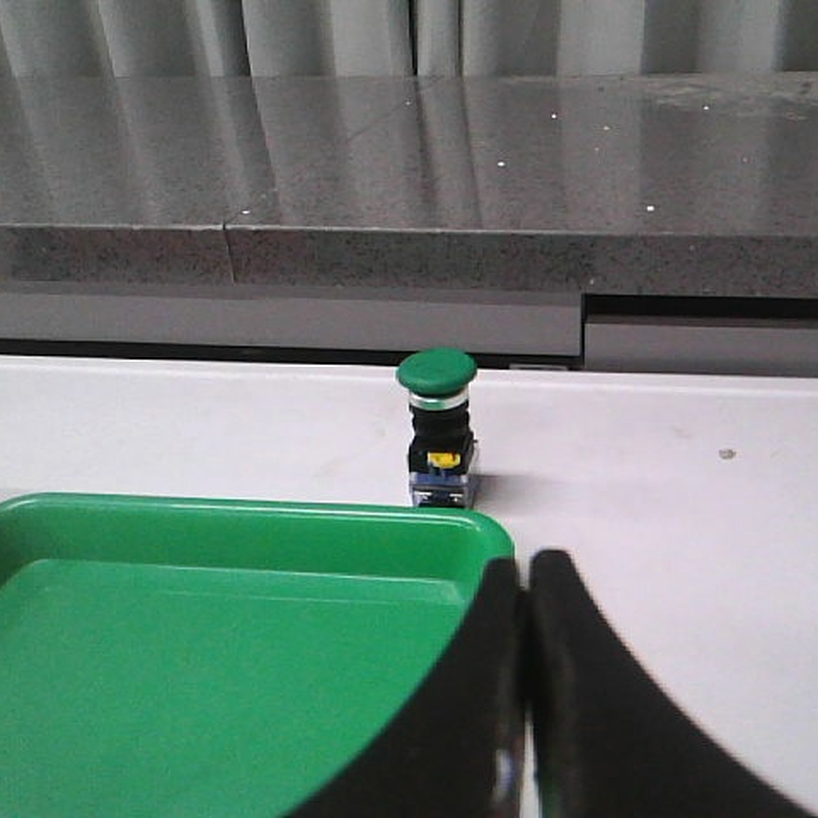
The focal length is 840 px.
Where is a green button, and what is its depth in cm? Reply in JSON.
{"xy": [435, 374], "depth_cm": 39.0}
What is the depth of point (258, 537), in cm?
38.4
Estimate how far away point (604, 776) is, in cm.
6.5
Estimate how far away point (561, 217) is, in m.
0.527
